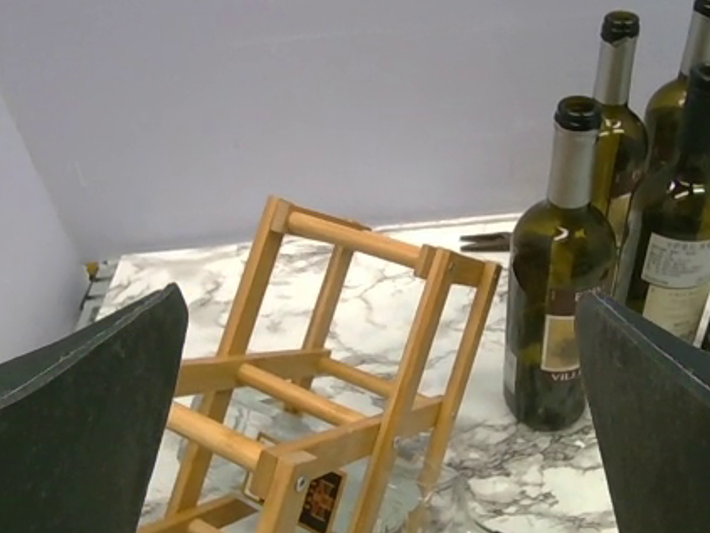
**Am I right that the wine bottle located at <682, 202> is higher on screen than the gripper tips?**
Yes.

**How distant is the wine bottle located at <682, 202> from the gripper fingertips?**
About 381 millimetres.

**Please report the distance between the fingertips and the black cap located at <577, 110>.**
About 291 millimetres.

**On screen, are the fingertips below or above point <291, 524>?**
Above.

